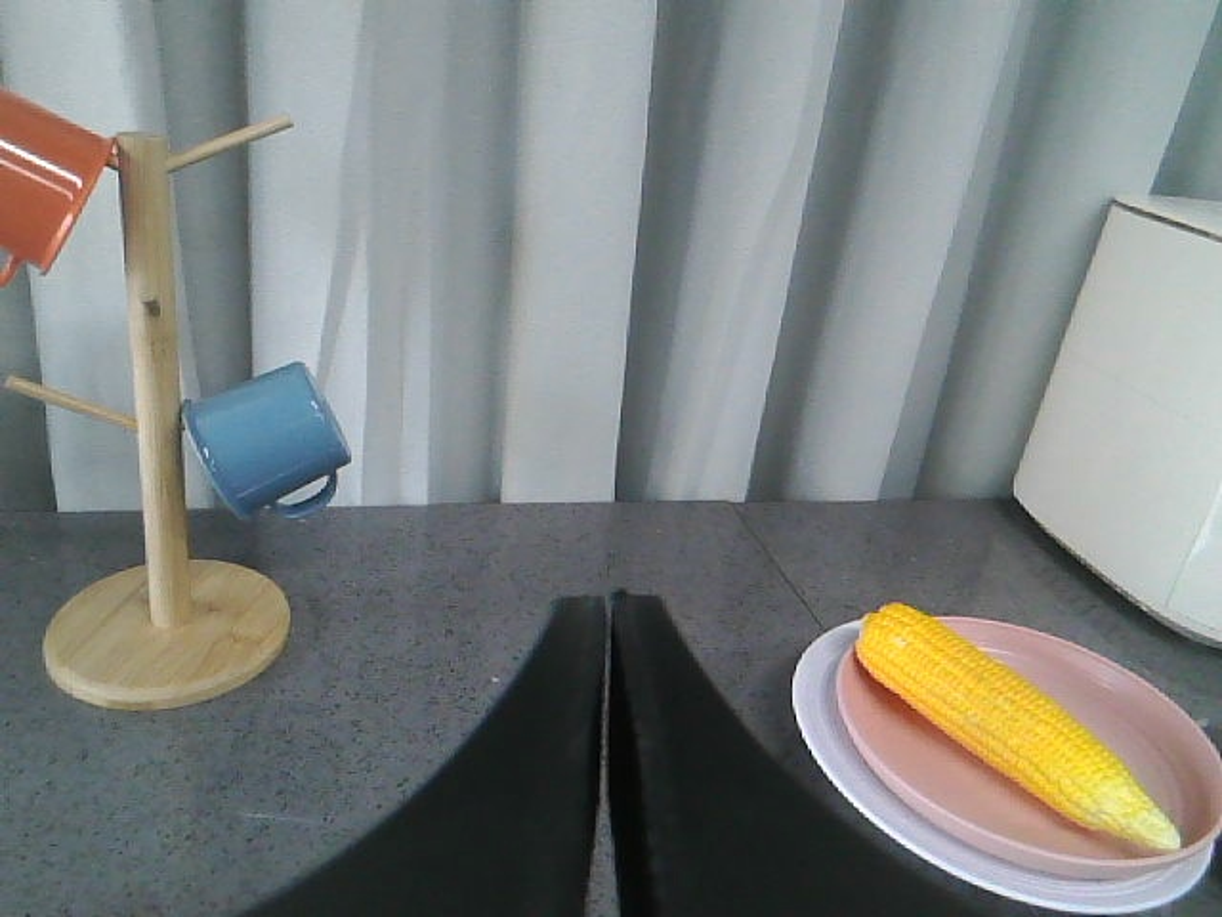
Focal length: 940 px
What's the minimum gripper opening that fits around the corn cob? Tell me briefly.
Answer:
4.8 centimetres, roughly.
